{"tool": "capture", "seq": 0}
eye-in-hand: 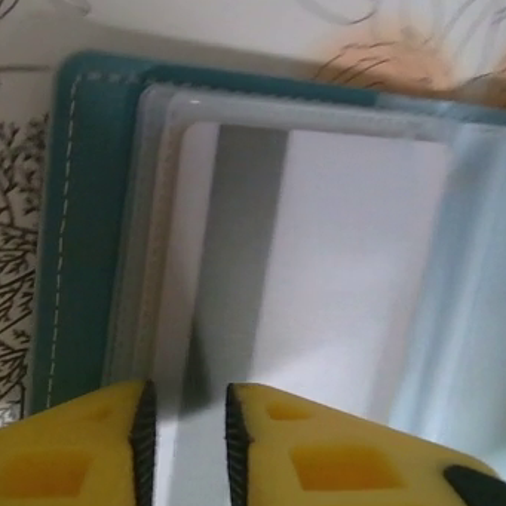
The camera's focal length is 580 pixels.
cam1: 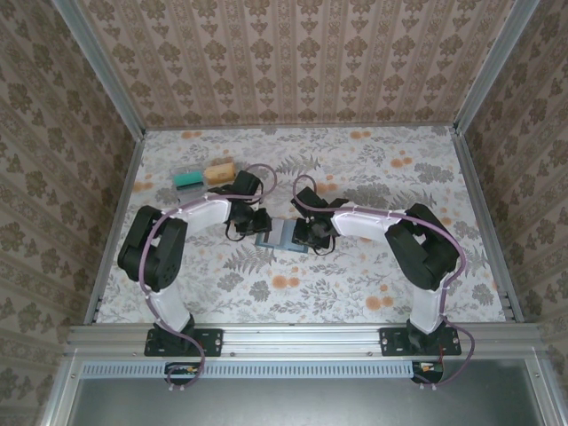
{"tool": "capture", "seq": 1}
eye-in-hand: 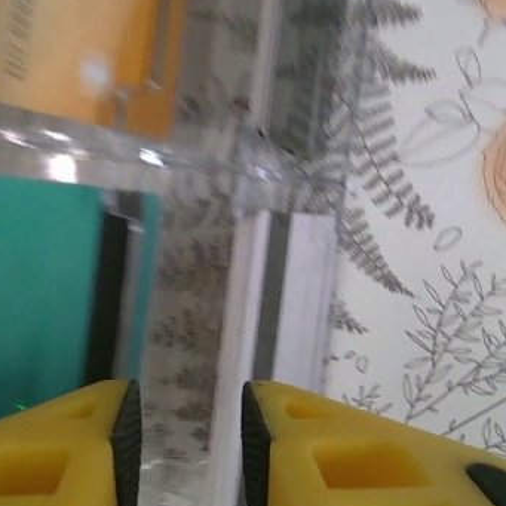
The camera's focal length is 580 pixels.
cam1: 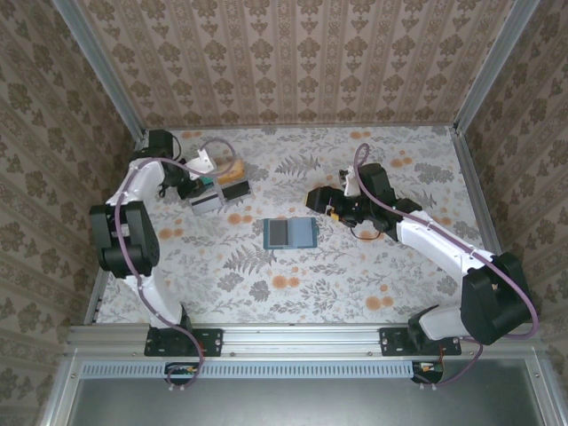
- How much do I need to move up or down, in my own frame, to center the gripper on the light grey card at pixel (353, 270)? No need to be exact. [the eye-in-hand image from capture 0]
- Up: 13 millimeters.
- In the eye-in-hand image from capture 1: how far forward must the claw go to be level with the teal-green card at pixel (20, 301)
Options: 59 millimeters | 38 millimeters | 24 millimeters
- 24 millimeters
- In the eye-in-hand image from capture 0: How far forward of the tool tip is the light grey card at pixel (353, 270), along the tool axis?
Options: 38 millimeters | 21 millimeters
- 21 millimeters
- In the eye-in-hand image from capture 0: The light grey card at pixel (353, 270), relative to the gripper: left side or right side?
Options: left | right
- right
